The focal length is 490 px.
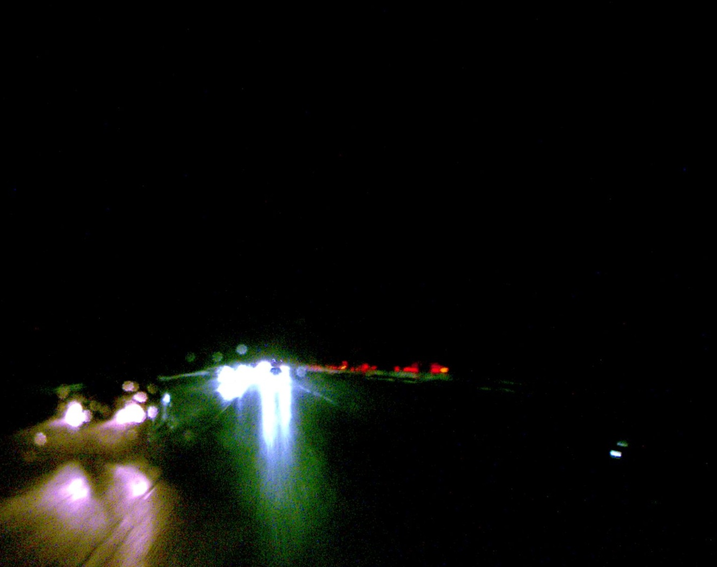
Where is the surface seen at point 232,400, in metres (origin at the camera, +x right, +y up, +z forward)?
(-5.92, -5.50, 22.65)

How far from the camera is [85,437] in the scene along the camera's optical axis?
337 inches

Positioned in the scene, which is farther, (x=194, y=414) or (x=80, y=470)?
(x=194, y=414)

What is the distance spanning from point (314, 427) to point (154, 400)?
4.23 m

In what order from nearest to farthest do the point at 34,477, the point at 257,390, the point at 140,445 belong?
the point at 34,477, the point at 140,445, the point at 257,390

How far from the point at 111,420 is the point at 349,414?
8.55 meters

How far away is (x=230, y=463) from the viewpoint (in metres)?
7.99

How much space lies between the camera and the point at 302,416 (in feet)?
50.3

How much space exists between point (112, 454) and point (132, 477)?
83.6 inches

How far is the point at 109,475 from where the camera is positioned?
273 inches

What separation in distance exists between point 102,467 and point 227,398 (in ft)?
51.2

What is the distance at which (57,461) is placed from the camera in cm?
802

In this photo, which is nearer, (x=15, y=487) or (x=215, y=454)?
(x=15, y=487)

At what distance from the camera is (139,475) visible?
6.92 meters

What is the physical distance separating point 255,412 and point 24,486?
34.9ft

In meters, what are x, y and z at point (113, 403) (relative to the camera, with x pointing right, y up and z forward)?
(-4.78, -2.28, 8.87)

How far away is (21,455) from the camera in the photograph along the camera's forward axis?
8.84m

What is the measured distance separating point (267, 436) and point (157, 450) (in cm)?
273

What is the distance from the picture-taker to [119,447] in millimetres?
8737

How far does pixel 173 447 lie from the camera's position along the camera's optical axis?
9.54 m

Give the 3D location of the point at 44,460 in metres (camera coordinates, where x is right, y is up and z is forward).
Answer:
(-5.88, -3.25, 8.11)

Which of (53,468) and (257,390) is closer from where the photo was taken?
(53,468)

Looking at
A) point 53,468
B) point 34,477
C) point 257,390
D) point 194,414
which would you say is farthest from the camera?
point 257,390
